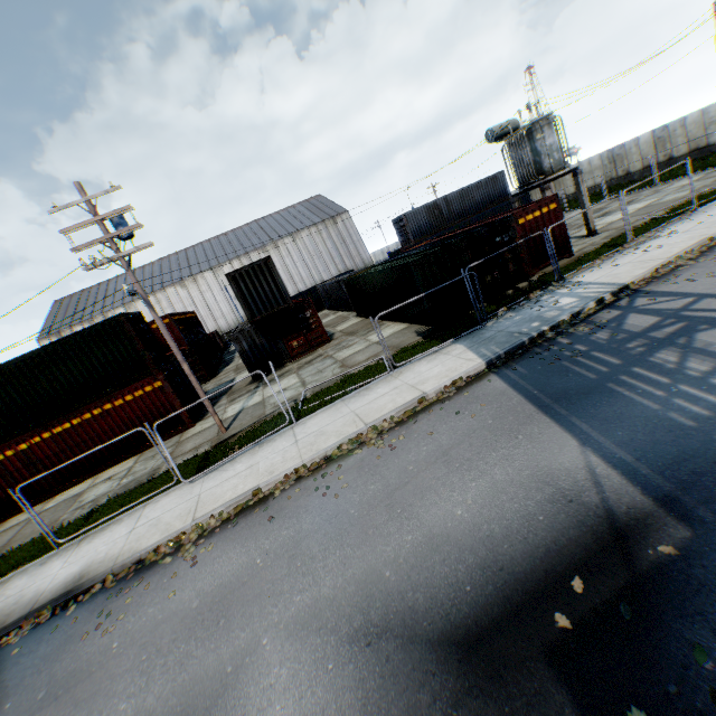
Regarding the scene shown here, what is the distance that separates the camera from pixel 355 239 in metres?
57.4

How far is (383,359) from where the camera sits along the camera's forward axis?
14.7 m

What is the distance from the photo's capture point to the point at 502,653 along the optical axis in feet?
12.2

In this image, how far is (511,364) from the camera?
9.72 metres

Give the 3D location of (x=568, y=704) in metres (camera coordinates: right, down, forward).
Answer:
(1.86, 3.06, 3.16)

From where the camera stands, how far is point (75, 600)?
7969 mm

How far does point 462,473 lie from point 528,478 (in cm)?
114

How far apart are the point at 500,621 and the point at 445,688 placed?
89 centimetres

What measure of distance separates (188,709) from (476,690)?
12.1ft

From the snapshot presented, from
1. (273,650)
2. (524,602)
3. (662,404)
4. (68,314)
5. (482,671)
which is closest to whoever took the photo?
(482,671)

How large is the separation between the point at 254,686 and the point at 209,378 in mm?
26529

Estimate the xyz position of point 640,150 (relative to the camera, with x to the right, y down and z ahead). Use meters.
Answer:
(25.67, -18.86, 32.53)

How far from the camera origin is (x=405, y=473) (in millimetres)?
7203

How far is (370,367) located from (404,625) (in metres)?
10.1

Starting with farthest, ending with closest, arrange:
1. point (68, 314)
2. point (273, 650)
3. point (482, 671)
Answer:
point (68, 314) > point (273, 650) > point (482, 671)

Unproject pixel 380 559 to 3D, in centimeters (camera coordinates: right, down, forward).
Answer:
(35, 309, 548)

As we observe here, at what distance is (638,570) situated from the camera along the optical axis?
3902 millimetres

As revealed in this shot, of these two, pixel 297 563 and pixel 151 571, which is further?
pixel 151 571

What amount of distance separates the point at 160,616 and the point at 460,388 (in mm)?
8008

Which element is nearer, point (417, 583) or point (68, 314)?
point (417, 583)

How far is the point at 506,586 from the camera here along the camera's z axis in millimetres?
4324

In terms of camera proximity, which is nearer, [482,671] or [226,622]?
[482,671]

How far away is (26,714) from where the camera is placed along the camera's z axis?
220 inches
